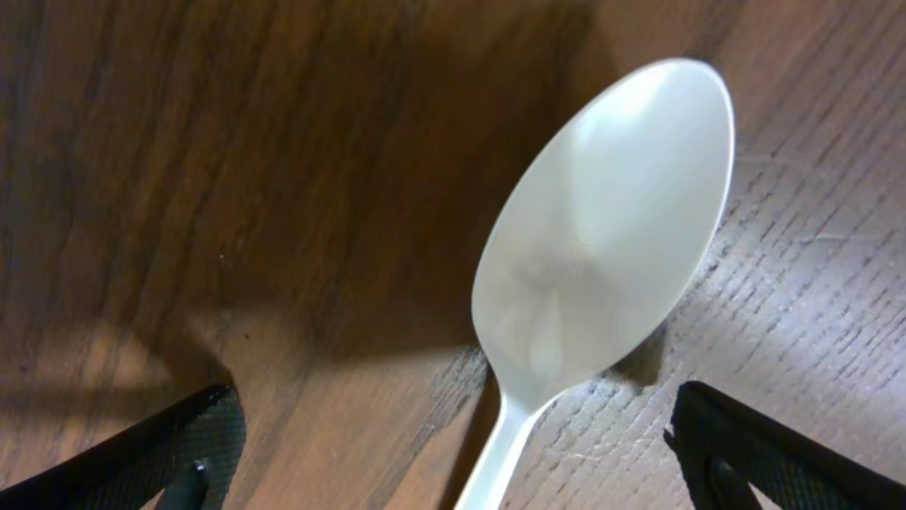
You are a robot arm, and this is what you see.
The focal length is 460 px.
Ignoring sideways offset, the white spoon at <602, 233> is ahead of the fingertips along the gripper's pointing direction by 0.7 cm.
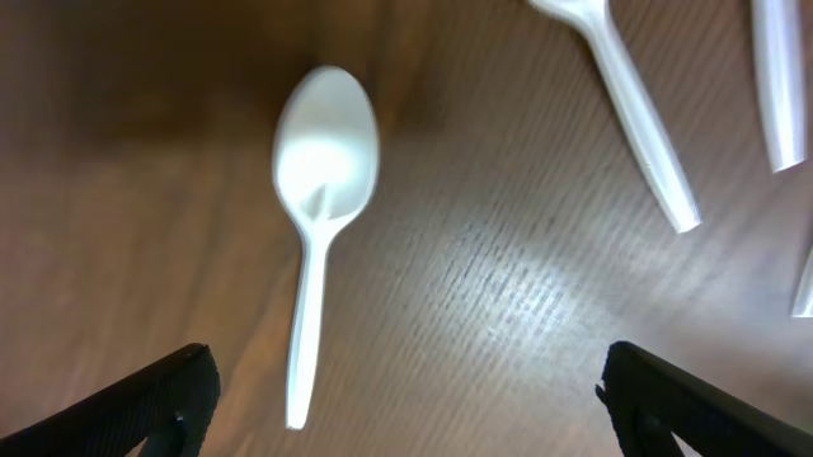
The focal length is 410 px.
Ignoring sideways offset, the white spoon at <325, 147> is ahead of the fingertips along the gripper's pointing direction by 8.1 cm.
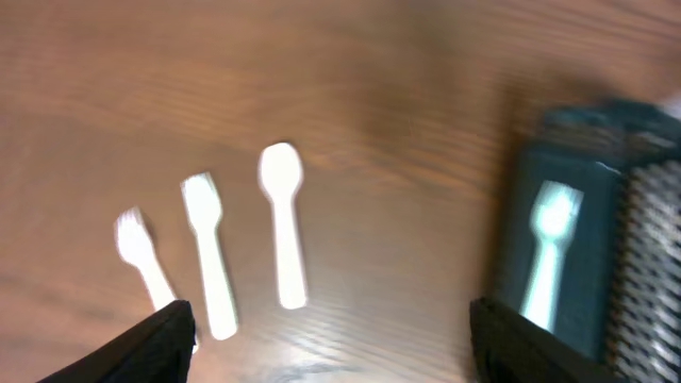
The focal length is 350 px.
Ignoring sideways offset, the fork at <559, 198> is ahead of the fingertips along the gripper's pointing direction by 22.1 cm.
